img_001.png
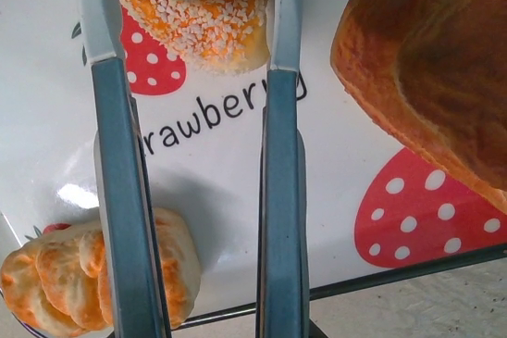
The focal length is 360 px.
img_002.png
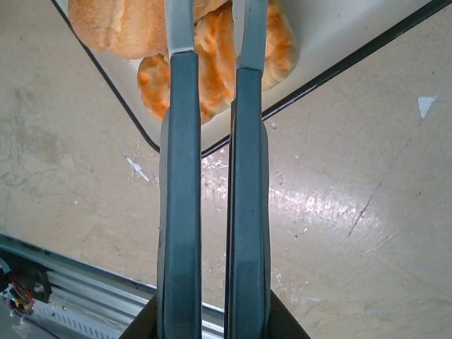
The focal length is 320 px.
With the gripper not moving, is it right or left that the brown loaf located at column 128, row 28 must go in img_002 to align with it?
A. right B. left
A. right
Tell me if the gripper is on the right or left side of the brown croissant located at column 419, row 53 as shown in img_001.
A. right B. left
B. left
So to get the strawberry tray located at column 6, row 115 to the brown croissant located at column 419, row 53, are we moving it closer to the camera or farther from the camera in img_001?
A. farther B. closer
B. closer
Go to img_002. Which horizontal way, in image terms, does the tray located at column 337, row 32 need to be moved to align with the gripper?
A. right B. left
B. left
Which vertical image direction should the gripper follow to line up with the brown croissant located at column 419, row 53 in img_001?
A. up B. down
A. up
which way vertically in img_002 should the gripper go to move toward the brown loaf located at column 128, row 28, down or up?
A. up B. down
A. up
